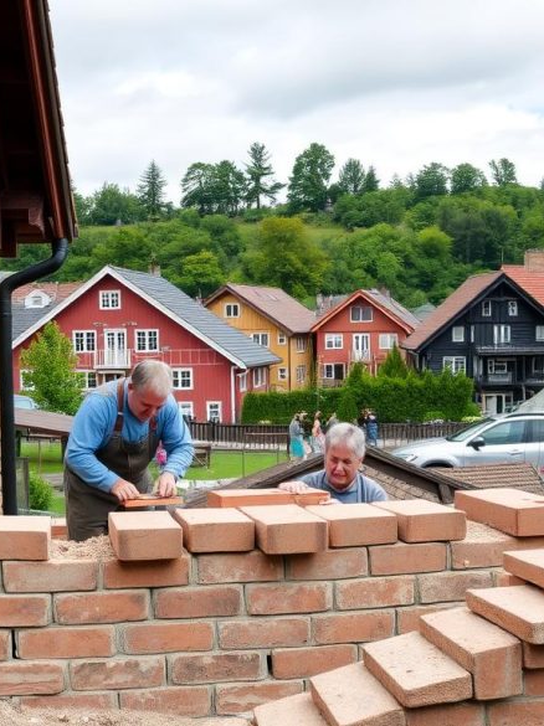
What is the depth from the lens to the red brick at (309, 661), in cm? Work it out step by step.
Opposite edges: (270, 663), (359, 656)
Real size across the line of sight ≈ 33.2 cm
Apparent size = √((359 − 270)² + (663 − 656)²) = 89 px
Focal length ≈ 1060 px
Distance from the camera = focal length × real size ÷ apparent size = 1060 × 33.2 ÷ 89 = 395.4 cm
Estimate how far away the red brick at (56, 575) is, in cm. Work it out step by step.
Opposite edges: (1, 577), (98, 577)
Real size across the line of sight ≈ 34.2 cm
Apparent size = 98 − 1 = 97 px
Distance from the camera = focal length × real size ÷ apparent size = 1060 × 34.2 ÷ 97 = 373.7 cm
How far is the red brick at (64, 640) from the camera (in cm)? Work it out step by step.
Opposite edges: (15, 643), (114, 641)
Real size across the line of sight ≈ 35.0 cm
Apparent size = √((114 − 15)² + (643 − 641)²) = 99 px
Distance from the camera = focal length × real size ÷ apparent size = 1060 × 35.0 ÷ 99 = 374.7 cm
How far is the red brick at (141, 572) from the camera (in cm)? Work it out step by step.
Opposite edges: (101, 575), (190, 570)
Real size across the line of sight ≈ 31.9 cm
Apparent size = √((190 − 101)² + (575 − 570)²) = 89 px
Distance from the camera = focal length × real size ÷ apparent size = 1060 × 31.9 ÷ 89 = 379.9 cm
